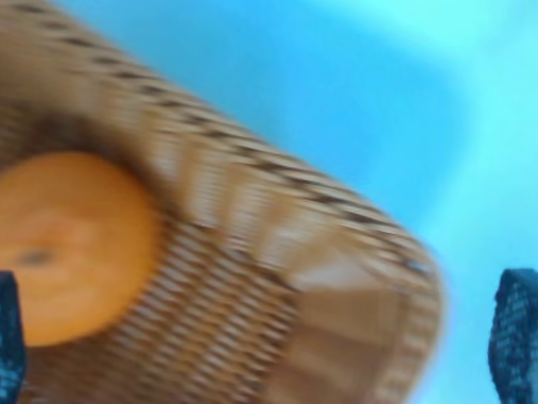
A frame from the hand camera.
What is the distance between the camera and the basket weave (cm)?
Around 32.9 centimetres

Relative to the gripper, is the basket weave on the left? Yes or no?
No

